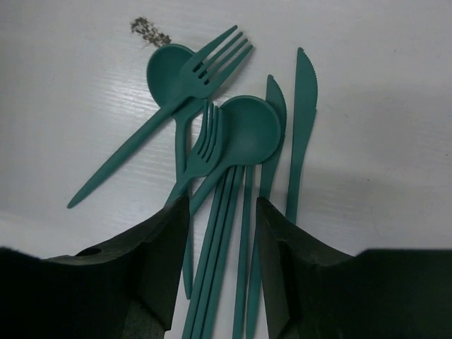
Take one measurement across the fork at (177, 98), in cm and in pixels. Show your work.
True size ≈ 17.8 cm
Edge pixels: (69, 208), (242, 34)
Size in pixels = √((242 − 69)² + (208 − 34)²) = 245 px
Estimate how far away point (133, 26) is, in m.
0.181
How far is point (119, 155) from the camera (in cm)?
19.5
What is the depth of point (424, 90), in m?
0.161
